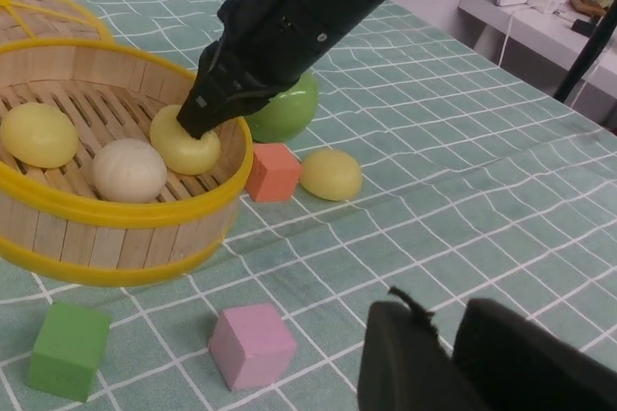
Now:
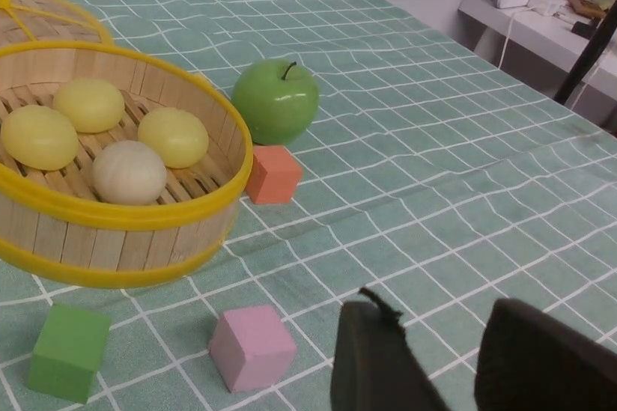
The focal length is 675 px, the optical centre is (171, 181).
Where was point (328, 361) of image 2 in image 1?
[328, 360]
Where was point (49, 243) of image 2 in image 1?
[49, 241]
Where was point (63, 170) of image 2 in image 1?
[62, 168]
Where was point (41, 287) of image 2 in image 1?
[41, 285]
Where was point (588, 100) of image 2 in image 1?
[587, 98]
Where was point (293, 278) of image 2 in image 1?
[293, 276]
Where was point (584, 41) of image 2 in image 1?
[584, 39]
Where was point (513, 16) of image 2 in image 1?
[513, 14]
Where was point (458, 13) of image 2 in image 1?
[458, 10]
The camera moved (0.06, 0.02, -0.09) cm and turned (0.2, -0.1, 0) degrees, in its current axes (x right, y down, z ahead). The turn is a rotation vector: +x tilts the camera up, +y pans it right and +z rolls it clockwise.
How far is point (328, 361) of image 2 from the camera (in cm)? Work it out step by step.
In image 1: (328, 360)
Lens distortion: small
Corrected for the turn = (328, 360) rotated by (-0.2, 0.1, 0) degrees = (329, 363)
Parallax in y = 363 - 361 = 2 px, too small to triangulate
Depth ≈ 42.7 cm
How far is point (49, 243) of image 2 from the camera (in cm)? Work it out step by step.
In image 1: (49, 241)
Lens distortion: small
Corrected for the turn = (49, 241) rotated by (-0.2, 0.1, 0) degrees = (50, 243)
Parallax in x = 50 - 49 = 1 px, too small to triangulate
Depth ≈ 41.6 cm
